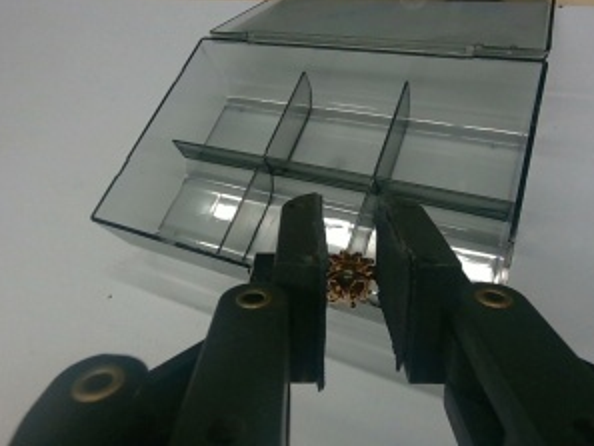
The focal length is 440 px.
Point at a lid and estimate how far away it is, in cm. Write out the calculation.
Position in the image: (443, 19)
Edge pixels: (231, 21), (551, 21)
Apparent size = 551 - 231 = 320 px
Actual size ~ 18.9 cm
Distance from the camera = focal length * actual size / apparent size = 440 * 18.9 / 320 = 26.0 cm
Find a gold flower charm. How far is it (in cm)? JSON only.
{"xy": [351, 269], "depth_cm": 10.6}
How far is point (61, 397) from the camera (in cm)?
5.5
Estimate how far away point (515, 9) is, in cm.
25.5
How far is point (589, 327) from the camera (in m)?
0.172
